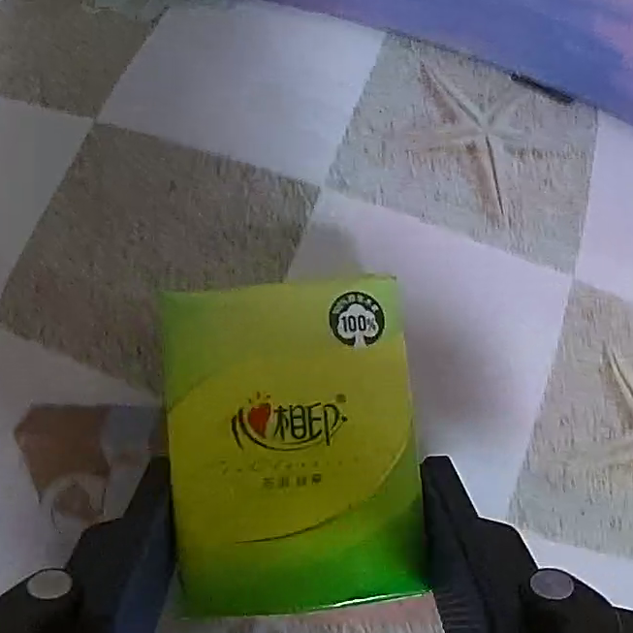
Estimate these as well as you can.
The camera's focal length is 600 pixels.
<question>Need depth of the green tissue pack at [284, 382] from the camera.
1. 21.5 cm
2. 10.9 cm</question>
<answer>2</answer>
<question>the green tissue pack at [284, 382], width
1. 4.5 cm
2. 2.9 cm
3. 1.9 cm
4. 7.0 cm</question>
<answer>1</answer>
